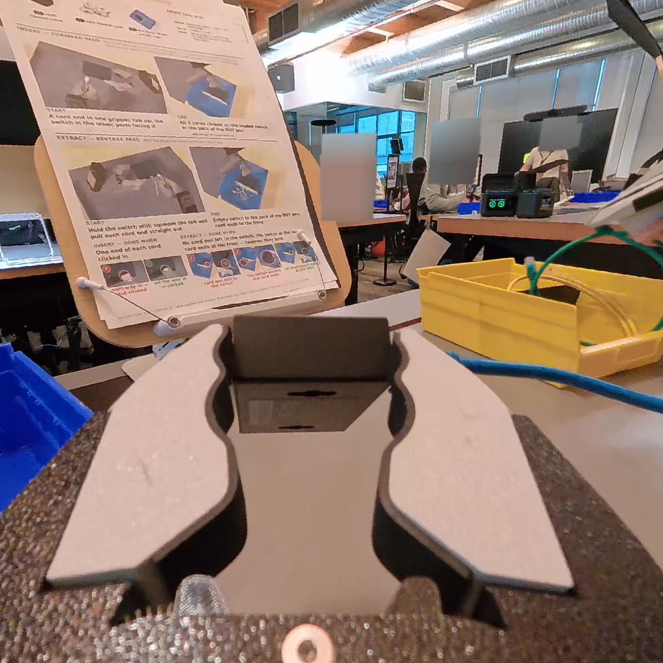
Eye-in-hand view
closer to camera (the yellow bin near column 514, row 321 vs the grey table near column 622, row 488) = The grey table.
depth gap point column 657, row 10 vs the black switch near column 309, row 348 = 503.2 cm.
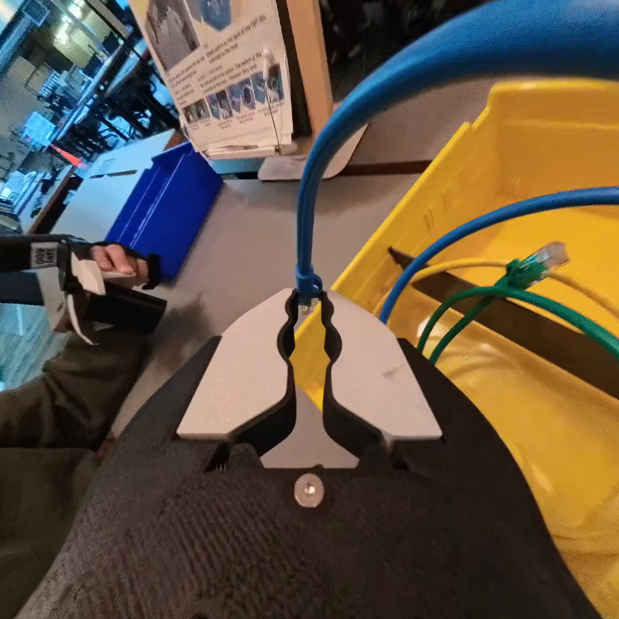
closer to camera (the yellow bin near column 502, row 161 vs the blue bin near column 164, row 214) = The yellow bin.
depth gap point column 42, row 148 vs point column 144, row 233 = 412.5 cm.
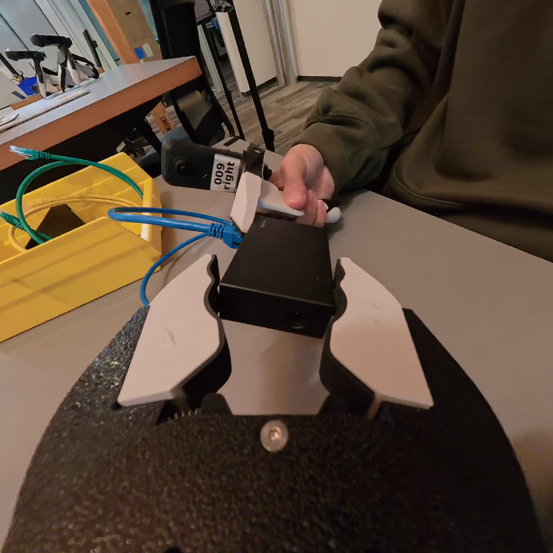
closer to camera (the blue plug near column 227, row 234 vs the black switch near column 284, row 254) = The black switch.
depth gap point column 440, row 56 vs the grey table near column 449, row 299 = 6.1 cm.
